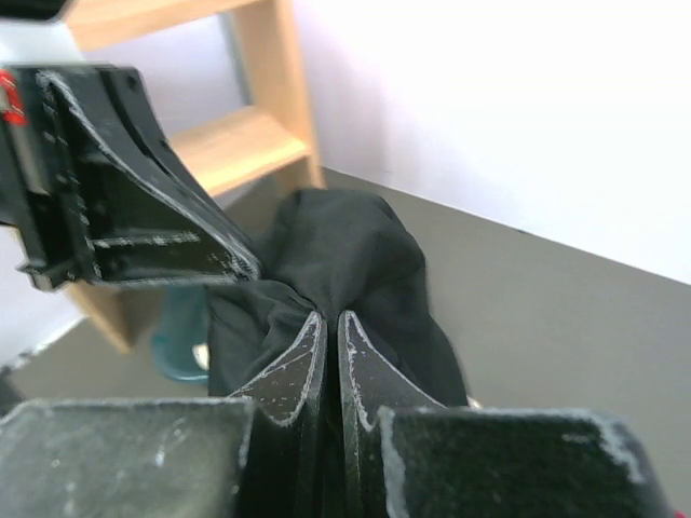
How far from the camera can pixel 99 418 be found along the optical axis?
0.108ft

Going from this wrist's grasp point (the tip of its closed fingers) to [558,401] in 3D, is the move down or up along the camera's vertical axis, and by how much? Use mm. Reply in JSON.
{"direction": "down", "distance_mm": 160}

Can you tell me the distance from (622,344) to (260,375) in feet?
2.131

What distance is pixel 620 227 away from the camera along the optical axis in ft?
2.153

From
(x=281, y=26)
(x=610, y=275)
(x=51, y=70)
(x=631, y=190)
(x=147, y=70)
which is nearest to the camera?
(x=51, y=70)

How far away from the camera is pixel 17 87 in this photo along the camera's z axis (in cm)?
16.3

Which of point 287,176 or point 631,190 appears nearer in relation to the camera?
point 631,190

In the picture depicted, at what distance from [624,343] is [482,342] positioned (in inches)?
7.68

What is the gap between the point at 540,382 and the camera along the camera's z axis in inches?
22.18

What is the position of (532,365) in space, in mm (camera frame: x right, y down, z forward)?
(260, 142, 582)

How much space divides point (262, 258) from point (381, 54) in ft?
2.057

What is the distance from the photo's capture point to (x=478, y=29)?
597mm

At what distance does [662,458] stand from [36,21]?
0.667 meters

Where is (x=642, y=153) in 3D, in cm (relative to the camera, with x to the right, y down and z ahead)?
(40.7, -14.9, 57.2)

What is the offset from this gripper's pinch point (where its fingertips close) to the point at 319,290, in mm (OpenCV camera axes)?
(-6, -10, 6)

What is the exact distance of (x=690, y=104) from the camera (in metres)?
0.509

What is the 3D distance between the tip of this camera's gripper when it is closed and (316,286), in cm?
1.6

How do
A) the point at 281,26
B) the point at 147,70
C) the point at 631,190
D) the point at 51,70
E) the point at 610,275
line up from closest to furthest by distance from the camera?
the point at 51,70
the point at 281,26
the point at 631,190
the point at 610,275
the point at 147,70

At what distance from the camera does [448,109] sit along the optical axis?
0.705 metres

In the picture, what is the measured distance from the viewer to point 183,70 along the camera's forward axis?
0.802 meters

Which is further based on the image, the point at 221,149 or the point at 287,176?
the point at 287,176

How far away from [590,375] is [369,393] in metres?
0.595

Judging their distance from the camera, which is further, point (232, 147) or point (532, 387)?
point (232, 147)

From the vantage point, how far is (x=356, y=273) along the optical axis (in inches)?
6.25

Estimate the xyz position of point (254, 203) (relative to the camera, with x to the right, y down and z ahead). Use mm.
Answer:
(-198, -129, 922)

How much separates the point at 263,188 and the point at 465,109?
0.475 m

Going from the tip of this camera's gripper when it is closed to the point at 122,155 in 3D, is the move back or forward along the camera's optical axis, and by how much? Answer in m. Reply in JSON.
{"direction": "forward", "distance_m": 0.036}
